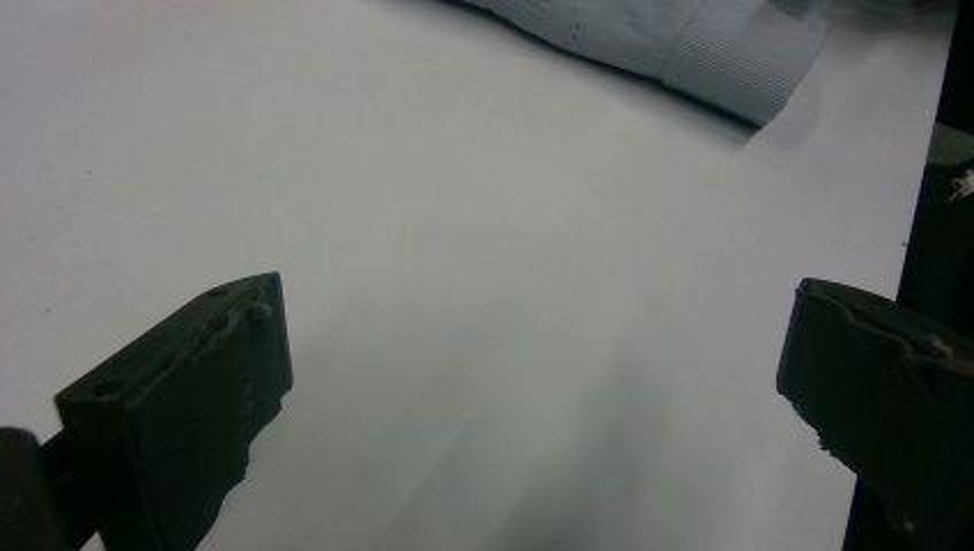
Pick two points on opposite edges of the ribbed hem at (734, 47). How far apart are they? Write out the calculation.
Actual size ≈ 5.5 cm
Opposite edges: (688, 27), (802, 77)
Size in the image = √((802 − 688)² + (77 − 27)²) = 124 px
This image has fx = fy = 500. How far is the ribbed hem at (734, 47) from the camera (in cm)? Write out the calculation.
Depth = focal length × actual size ÷ size in the image = 500 × 5.5 ÷ 124 = 22.2 cm
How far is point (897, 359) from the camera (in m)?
0.066
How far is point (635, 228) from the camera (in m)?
0.197
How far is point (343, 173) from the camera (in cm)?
20.4
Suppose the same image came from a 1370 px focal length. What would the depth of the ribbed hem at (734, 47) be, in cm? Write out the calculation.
Depth = focal length × actual size ÷ size in the image = 1370 × 5.5 ÷ 124 = 60.8 cm
